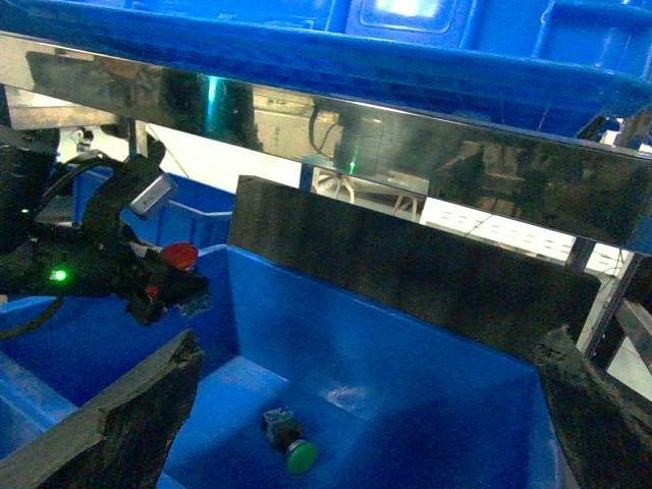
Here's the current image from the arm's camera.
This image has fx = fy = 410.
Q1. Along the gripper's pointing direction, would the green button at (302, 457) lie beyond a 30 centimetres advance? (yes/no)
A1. No.

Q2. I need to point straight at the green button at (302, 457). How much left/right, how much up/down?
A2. Left by 4.6 centimetres, down by 34.9 centimetres.

